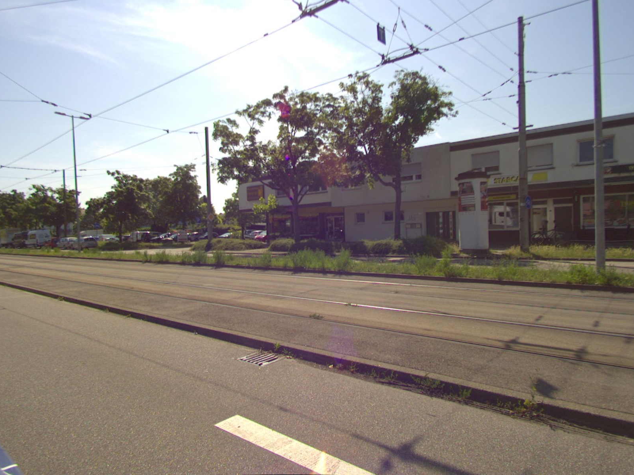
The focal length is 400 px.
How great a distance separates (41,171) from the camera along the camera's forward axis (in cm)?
2308

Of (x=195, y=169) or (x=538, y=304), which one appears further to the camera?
(x=195, y=169)

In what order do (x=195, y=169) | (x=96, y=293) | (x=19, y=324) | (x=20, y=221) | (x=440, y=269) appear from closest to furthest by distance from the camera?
1. (x=19, y=324)
2. (x=96, y=293)
3. (x=440, y=269)
4. (x=195, y=169)
5. (x=20, y=221)

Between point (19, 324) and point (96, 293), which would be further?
point (96, 293)

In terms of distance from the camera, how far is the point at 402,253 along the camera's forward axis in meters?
22.0

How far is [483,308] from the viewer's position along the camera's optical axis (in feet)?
23.6

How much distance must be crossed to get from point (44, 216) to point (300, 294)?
6100 cm

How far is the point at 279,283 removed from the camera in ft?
37.5

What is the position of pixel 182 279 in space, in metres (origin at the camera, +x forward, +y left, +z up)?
(13.05, 4.55, -1.38)

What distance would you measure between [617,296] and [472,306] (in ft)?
10.0

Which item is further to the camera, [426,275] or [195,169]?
[195,169]

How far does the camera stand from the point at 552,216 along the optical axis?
1063 inches

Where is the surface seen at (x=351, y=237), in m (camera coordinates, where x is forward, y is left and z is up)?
(35.28, -3.02, 0.02)

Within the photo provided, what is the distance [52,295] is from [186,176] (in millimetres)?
38639

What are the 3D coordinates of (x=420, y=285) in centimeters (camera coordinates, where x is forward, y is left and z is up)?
(1013, -258, -118)

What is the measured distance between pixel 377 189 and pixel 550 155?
1145 centimetres

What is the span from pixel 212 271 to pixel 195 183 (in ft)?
121

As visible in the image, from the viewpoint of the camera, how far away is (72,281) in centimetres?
1340

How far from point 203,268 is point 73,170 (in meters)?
18.3

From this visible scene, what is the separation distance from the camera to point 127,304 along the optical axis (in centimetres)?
842

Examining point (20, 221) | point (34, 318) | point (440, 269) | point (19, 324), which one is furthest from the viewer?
point (20, 221)

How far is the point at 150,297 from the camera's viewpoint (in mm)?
9413

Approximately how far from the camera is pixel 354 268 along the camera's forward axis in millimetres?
12975
